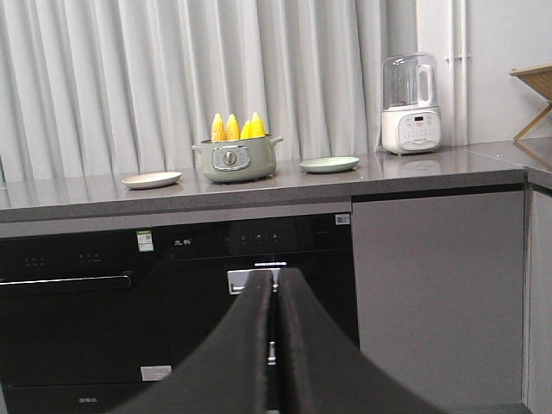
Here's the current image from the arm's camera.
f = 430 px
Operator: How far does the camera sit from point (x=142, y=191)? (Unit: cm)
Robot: 134.9cm
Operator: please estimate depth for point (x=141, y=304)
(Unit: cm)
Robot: 132.1cm
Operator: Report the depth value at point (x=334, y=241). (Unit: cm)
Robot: 123.3cm
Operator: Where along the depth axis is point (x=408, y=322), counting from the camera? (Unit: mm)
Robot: 1261mm
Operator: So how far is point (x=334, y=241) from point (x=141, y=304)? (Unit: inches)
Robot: 24.5in
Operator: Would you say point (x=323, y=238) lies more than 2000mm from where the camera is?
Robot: no
